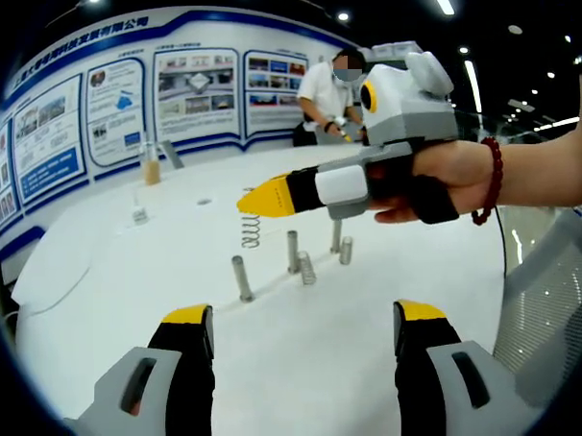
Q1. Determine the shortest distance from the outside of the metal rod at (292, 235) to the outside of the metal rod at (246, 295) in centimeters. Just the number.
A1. 5.9

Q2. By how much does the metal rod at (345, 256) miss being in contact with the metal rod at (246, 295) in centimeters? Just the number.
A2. 12.5

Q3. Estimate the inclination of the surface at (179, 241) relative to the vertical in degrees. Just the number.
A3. 90

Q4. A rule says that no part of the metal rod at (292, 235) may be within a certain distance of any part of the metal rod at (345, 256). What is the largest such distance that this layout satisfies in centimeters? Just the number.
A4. 5.8

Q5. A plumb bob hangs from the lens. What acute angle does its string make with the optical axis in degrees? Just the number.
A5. 63

